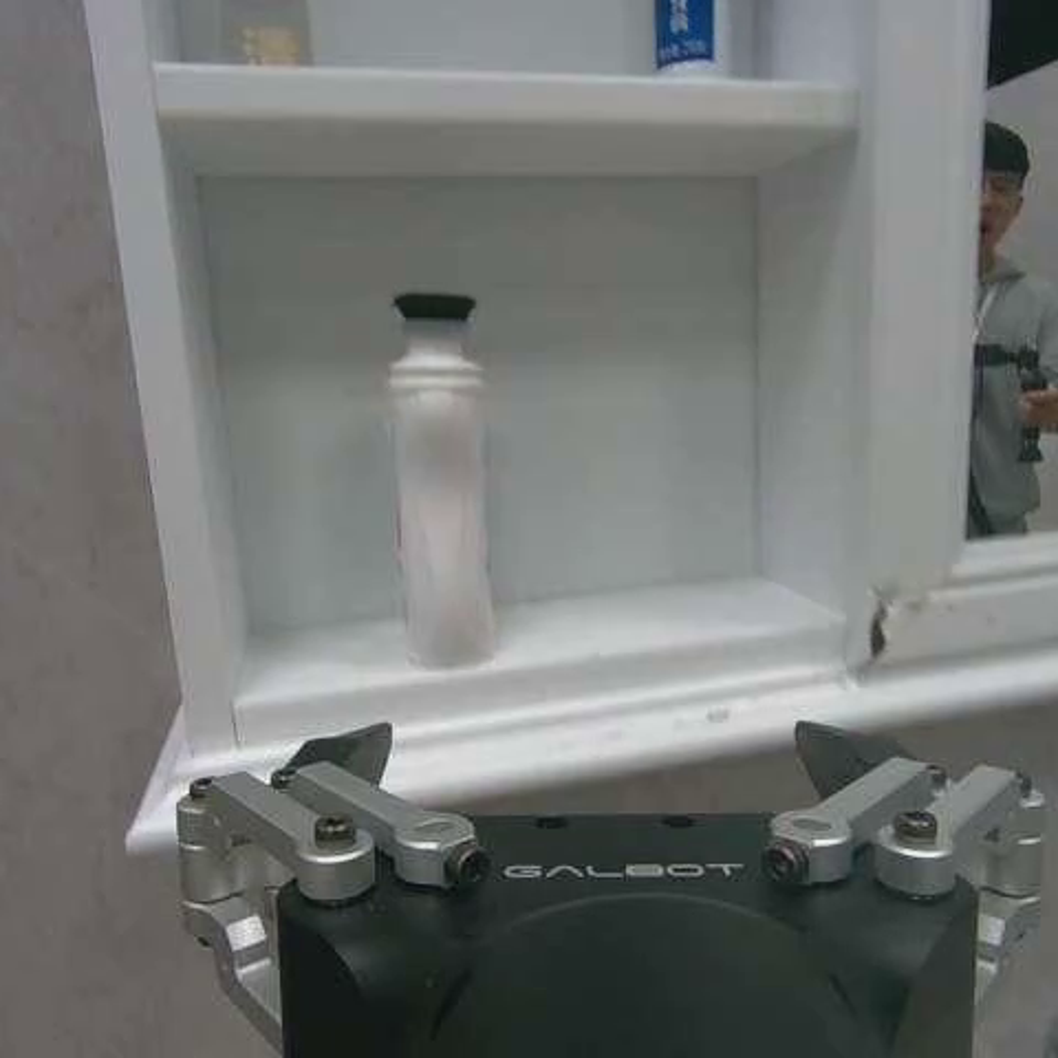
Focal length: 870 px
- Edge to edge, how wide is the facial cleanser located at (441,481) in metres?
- I'd estimate 0.035 m.
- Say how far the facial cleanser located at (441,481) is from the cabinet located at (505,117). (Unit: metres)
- approx 0.137 m
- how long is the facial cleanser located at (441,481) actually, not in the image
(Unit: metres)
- 0.149 m.
